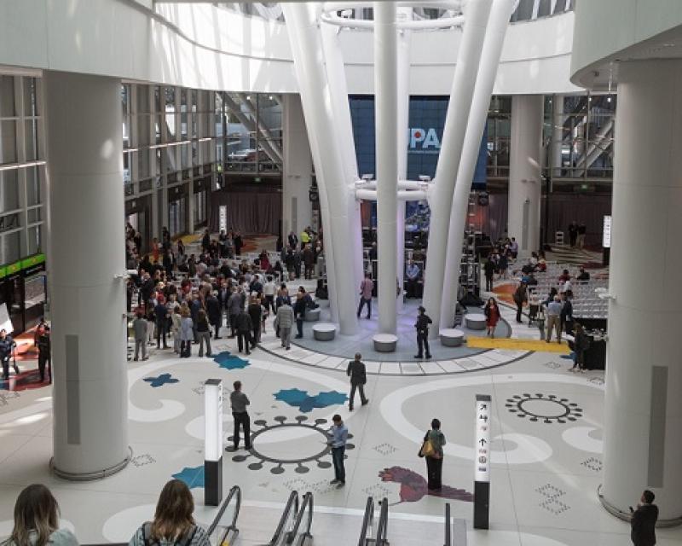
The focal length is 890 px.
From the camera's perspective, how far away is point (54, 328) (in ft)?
45.6

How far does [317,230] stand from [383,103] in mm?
21121

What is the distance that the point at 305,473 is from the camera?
14.5 meters

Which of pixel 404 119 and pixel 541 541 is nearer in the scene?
pixel 541 541

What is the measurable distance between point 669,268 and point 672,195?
3.25 ft

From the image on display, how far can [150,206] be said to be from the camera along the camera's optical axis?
3728 centimetres

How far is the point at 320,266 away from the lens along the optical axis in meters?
30.0

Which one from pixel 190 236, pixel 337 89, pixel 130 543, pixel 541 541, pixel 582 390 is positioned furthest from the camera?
pixel 190 236

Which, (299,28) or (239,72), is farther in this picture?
(239,72)

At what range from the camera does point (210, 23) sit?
2706 centimetres

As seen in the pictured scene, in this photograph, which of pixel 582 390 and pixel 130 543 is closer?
pixel 130 543

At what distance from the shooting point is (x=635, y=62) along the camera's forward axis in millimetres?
11742

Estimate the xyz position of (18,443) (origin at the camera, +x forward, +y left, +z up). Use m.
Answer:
(15.49, 5.65, -2.98)

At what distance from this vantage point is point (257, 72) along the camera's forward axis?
33.0 meters

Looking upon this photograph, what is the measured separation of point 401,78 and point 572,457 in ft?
45.7

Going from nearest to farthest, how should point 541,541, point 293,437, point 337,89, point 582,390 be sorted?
point 541,541 → point 293,437 → point 582,390 → point 337,89

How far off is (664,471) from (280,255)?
2285 cm

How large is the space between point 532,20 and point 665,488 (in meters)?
24.7

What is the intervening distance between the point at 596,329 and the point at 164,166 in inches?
885

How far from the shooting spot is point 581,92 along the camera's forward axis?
37.8 m

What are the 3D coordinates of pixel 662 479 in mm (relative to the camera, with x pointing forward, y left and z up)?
(12531, -4555, -2914)

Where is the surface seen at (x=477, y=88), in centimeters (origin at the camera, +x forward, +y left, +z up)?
(2252, -348, 469)

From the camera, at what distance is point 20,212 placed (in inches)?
960
